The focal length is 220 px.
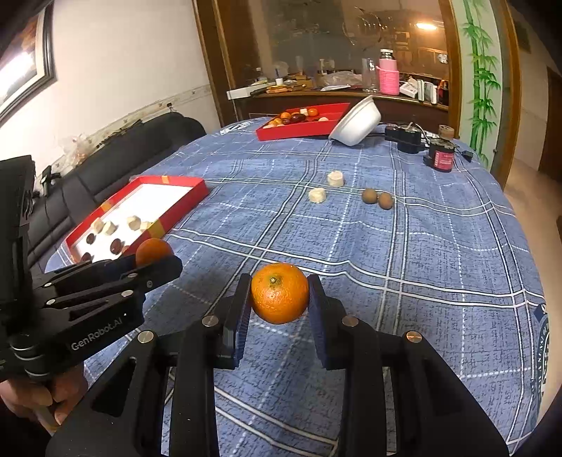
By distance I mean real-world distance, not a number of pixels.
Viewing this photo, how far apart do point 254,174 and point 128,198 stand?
325 mm

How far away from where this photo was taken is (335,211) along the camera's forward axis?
27.6cm

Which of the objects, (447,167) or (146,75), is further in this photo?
(146,75)

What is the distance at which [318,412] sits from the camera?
0.353 ft

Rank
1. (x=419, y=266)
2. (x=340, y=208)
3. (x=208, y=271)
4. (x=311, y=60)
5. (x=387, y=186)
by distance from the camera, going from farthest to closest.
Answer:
(x=311, y=60)
(x=387, y=186)
(x=340, y=208)
(x=208, y=271)
(x=419, y=266)

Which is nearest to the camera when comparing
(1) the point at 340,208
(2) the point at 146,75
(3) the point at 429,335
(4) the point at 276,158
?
(3) the point at 429,335

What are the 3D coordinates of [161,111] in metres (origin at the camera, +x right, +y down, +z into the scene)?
(-0.854, -0.868, 1.248)

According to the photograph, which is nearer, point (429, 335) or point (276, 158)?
point (429, 335)

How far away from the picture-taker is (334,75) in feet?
2.761

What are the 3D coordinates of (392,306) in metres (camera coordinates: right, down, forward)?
(0.101, 0.067, 0.162)

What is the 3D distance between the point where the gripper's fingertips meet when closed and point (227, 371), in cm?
8.8

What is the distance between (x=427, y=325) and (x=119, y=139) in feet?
5.223

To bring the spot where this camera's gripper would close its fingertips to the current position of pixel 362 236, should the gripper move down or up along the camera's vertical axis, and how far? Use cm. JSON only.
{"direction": "up", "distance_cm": 2.9}

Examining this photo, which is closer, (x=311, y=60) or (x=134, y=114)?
(x=311, y=60)

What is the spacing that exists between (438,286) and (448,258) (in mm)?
42

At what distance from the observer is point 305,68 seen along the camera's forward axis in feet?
3.047

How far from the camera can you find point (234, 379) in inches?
5.36

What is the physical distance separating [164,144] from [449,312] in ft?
4.962

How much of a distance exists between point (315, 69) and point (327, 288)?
961mm

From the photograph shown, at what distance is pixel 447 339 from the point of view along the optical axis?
0.121 metres

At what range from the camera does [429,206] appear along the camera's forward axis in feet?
0.822

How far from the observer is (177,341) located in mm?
67

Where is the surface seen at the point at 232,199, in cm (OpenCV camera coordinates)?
(-7.2, -4.6, 33.3)

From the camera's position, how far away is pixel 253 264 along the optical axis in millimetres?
230

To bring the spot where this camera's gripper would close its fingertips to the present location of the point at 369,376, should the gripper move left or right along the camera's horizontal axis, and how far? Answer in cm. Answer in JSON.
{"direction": "right", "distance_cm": 2.5}

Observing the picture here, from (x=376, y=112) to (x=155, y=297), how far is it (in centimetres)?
49.7

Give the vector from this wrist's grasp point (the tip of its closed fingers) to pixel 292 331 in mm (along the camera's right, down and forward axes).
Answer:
(11, 47, 34)
